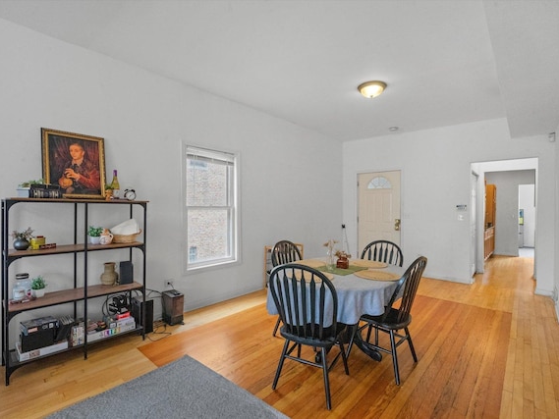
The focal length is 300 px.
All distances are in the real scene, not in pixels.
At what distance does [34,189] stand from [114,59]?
5.17ft

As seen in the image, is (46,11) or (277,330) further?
(277,330)

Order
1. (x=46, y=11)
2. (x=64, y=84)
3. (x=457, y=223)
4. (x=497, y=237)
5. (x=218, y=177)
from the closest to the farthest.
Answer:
1. (x=46, y=11)
2. (x=64, y=84)
3. (x=218, y=177)
4. (x=457, y=223)
5. (x=497, y=237)

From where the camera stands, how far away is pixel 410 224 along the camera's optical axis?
18.6 ft

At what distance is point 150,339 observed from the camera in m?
2.94

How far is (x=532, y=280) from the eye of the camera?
5.32 meters

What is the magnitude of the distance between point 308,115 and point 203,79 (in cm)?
186

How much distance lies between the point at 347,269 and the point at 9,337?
291cm

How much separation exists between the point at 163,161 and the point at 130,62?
3.49 ft

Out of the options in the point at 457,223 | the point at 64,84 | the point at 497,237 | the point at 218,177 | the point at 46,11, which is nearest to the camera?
the point at 46,11

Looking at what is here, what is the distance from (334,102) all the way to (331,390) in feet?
11.5

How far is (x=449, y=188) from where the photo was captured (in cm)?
525

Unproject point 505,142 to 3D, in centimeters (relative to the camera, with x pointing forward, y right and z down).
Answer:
(472, 358, -106)

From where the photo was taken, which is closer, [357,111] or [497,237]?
[357,111]

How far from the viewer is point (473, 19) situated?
229 cm

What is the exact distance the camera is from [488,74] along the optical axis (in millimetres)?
3204

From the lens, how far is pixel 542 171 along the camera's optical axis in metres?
4.43

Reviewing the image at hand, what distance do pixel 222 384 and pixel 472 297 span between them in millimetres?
3863

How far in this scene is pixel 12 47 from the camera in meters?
2.46

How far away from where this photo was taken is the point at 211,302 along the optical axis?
3930 millimetres

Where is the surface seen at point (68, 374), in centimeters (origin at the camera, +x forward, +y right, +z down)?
(231, -165, 129)

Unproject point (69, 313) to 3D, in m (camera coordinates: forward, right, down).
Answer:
(2.77, -1.97, 0.97)

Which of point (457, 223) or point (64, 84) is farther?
point (457, 223)
